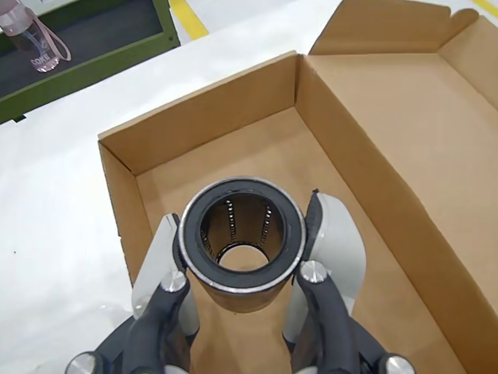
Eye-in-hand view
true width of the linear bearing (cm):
5
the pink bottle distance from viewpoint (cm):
60
